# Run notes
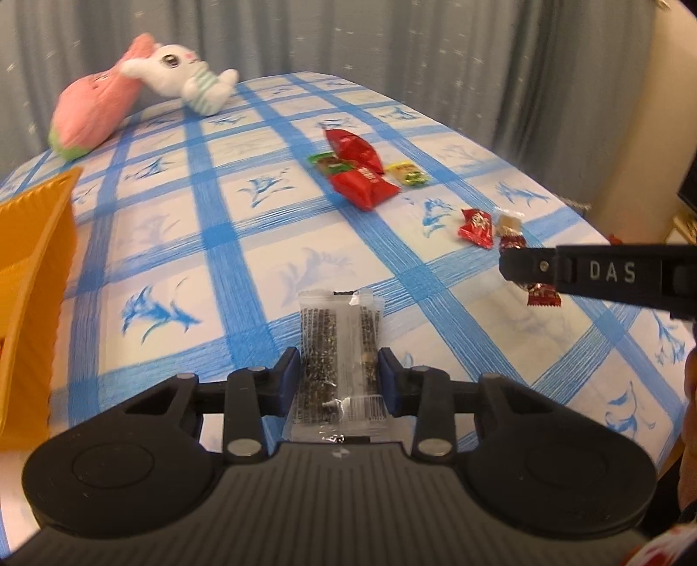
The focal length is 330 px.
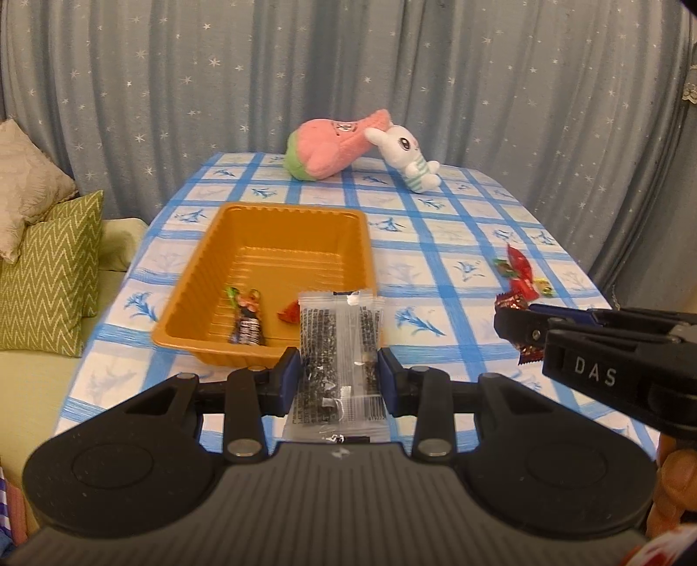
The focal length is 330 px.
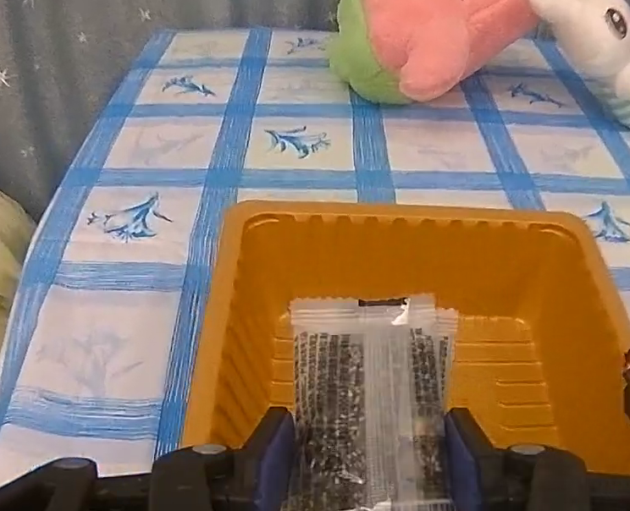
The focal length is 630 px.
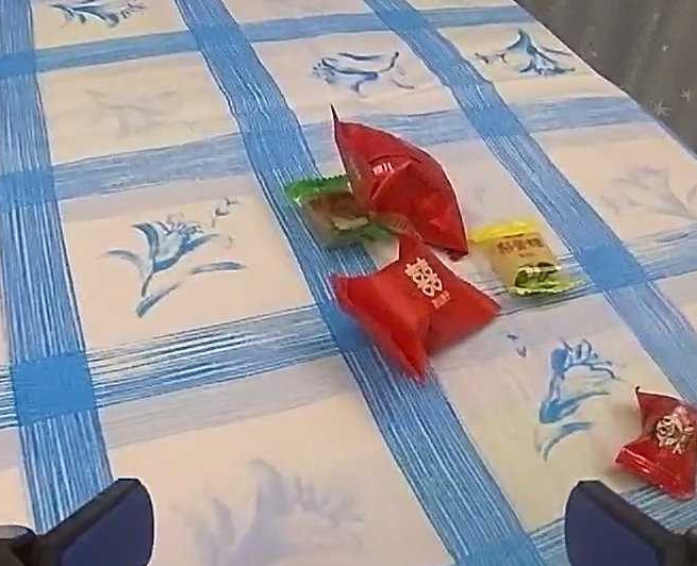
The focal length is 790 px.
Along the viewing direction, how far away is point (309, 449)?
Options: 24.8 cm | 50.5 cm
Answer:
24.8 cm
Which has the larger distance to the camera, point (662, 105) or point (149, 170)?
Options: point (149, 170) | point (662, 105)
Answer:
point (662, 105)
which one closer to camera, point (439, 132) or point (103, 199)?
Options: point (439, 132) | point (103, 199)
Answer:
point (103, 199)
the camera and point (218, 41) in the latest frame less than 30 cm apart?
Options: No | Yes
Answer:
No
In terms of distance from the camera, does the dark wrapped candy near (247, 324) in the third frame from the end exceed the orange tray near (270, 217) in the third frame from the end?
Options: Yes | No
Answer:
No
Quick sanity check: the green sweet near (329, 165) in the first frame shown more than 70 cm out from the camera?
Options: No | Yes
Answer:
No
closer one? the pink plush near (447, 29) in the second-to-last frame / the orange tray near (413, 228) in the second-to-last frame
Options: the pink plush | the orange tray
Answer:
the orange tray
